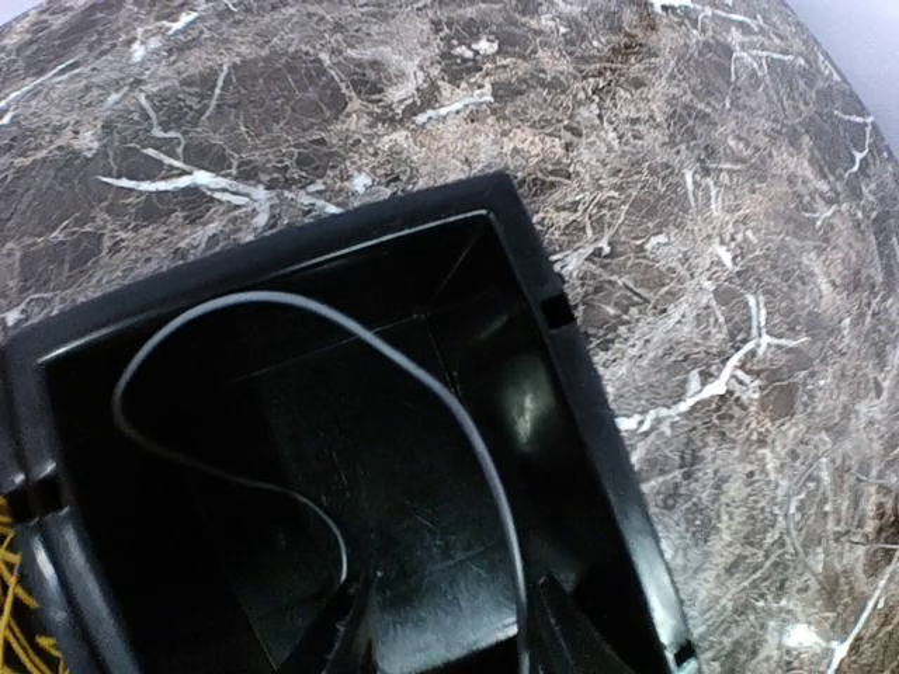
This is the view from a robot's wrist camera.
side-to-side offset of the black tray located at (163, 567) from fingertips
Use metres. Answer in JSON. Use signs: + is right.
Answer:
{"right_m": -0.07}
